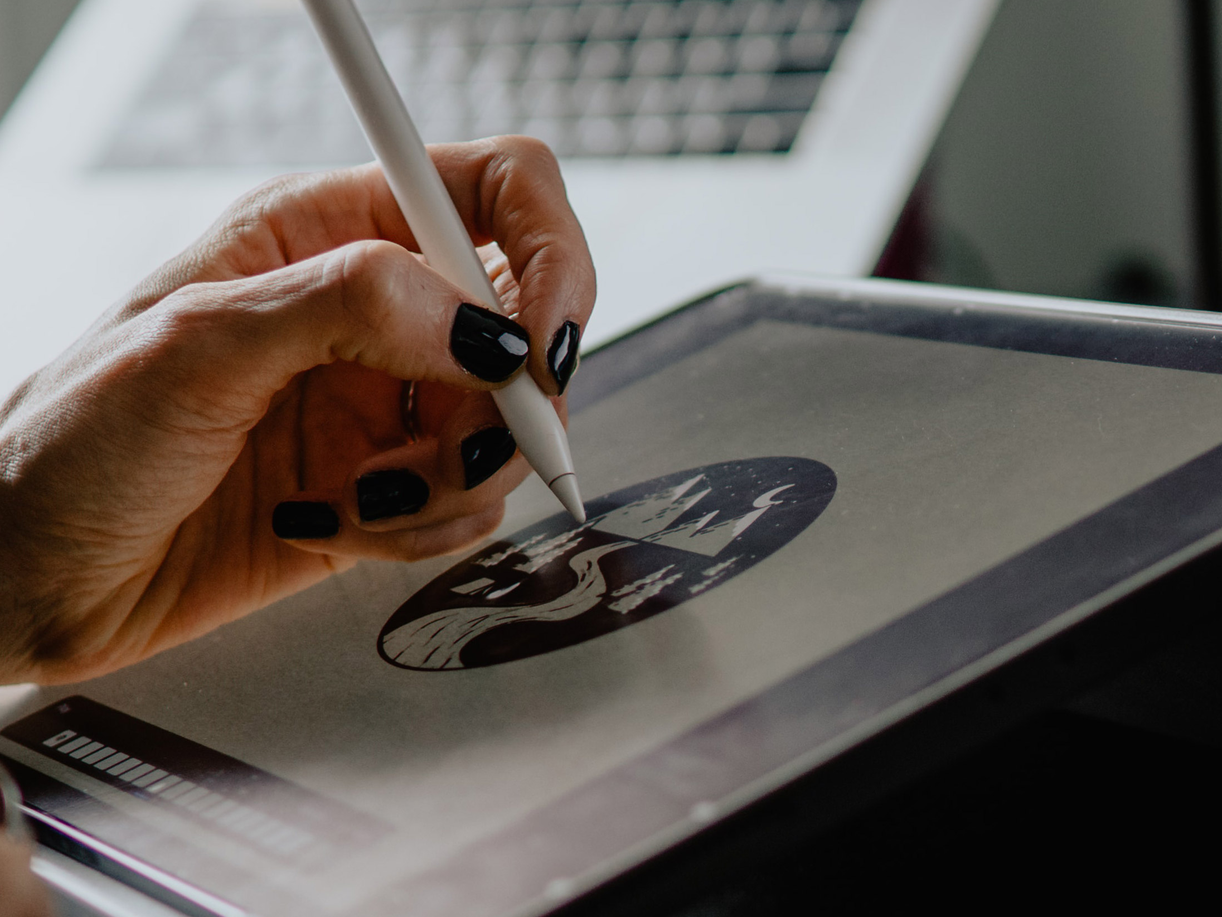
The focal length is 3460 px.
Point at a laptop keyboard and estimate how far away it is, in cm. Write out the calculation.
Position in the image: (509, 66)
Opposite edges: (127, 113), (844, 35)
Apparent size = √((844 - 127)² + (113 - 35)²) = 721 px
Real size ≈ 22.2 cm
Distance from the camera = focal length · real size / apparent size = 3460 · 22.2 / 721 = 106.5 cm
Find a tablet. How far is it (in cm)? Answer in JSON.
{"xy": [639, 656], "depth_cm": 54.8}
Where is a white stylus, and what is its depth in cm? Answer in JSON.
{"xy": [382, 113], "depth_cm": 61.4}
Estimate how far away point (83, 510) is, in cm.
65.2
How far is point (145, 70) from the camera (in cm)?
112.7
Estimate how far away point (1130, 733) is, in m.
0.614
